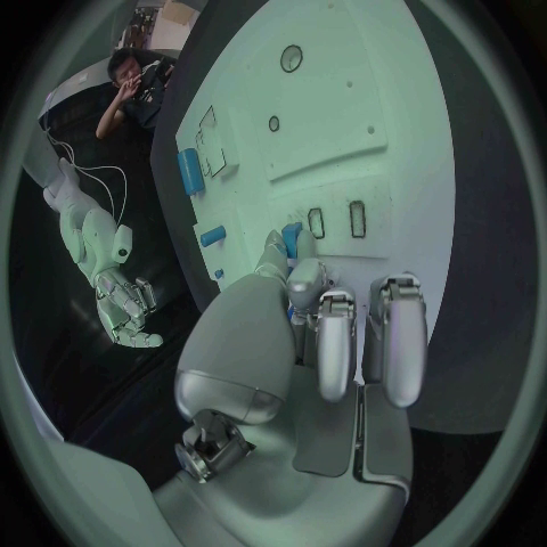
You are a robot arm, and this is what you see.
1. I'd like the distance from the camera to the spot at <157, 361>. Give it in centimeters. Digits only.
77.4
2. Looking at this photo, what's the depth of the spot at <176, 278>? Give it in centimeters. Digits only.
102.5
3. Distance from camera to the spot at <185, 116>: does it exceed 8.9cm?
yes
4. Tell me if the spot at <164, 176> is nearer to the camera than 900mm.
yes
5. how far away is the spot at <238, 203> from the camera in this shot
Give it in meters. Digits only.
0.197
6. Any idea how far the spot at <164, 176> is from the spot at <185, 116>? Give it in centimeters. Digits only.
22.4
